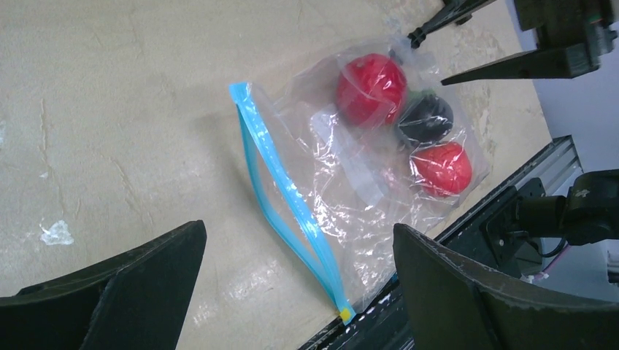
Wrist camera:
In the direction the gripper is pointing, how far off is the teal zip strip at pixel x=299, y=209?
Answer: Close to 6.6 cm.
